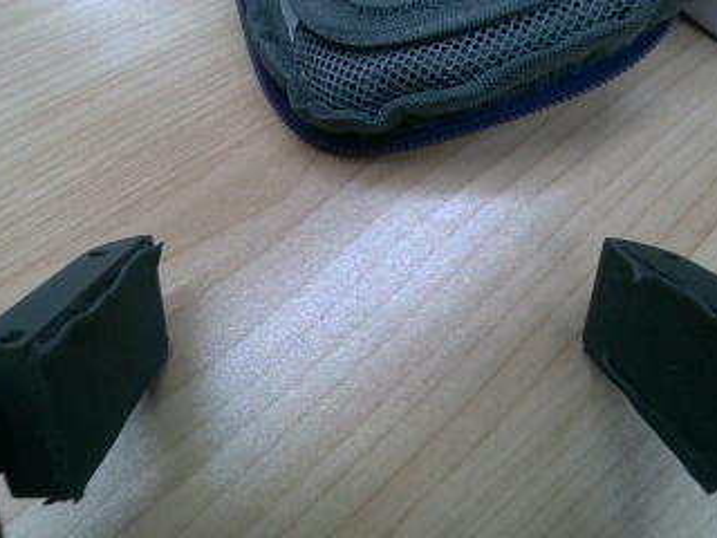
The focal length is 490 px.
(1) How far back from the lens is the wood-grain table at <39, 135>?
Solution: Approx. 11.6 centimetres
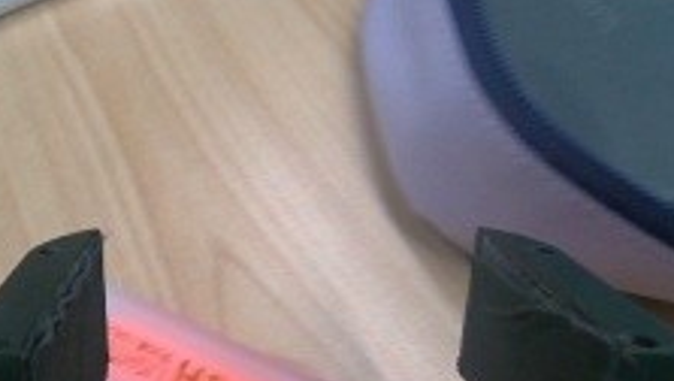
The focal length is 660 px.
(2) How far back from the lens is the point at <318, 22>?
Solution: Approx. 19.2 centimetres
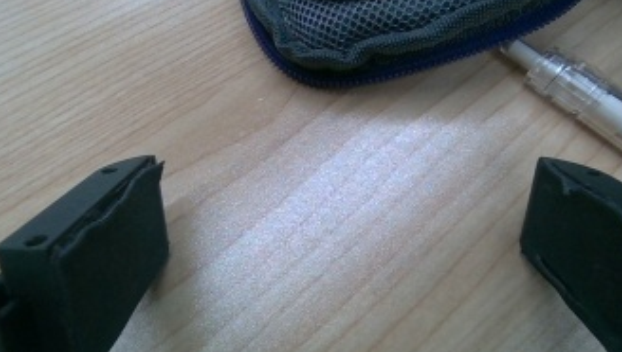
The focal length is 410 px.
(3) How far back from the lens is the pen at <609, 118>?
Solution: Approx. 10.4 centimetres
